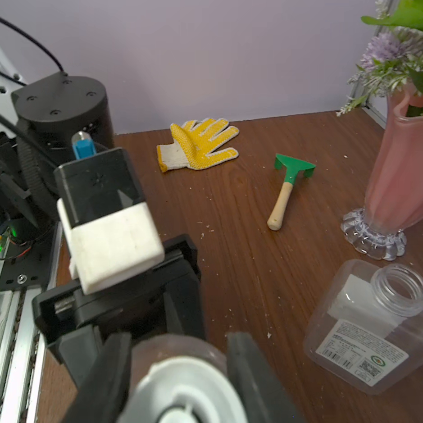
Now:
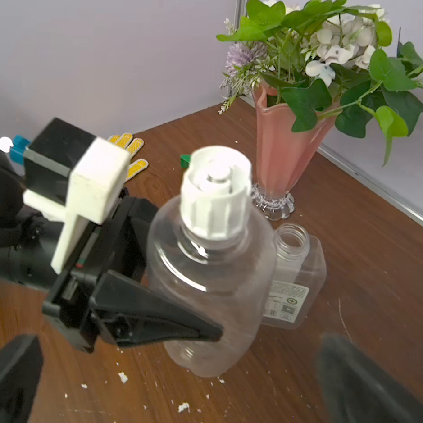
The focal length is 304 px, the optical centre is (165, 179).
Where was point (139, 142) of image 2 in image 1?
[234, 130]
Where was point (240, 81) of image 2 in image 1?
[376, 79]
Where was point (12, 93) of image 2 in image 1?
[123, 55]
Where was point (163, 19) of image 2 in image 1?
[295, 2]
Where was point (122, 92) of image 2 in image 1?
[229, 75]
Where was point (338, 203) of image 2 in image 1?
out of view
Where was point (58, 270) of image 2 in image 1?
moved
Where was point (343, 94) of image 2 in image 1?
out of view
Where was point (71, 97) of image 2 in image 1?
[177, 70]
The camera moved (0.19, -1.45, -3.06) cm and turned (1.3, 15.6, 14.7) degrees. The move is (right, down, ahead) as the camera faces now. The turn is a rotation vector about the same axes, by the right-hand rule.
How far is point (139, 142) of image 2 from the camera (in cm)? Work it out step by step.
Same point in image 1: (234, 130)
Lens distortion: small
Without the rotation = (234, 130) rotated by (-1.3, -15.6, -14.7) degrees = (137, 133)
Disparity in y = 133 - 142 = -9 px, too small to triangulate
Depth: about 74.9 cm
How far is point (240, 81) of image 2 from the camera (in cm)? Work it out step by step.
Same point in image 1: (376, 79)
Lens distortion: small, but non-square pixels can throw off triangulation
Depth: about 43.0 cm
